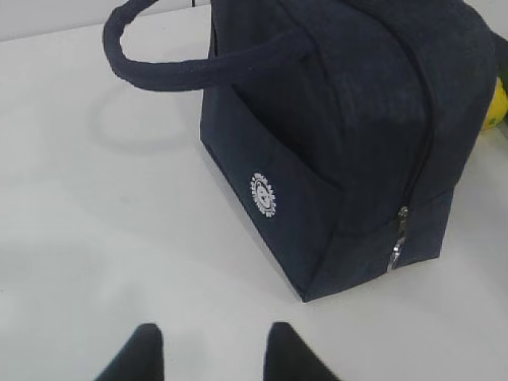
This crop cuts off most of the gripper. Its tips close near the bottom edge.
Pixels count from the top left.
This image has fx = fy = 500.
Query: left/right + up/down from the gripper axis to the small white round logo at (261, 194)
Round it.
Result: Right 4 centimeters, down 4 centimeters.
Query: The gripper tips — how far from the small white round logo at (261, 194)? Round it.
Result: About 28 centimeters.
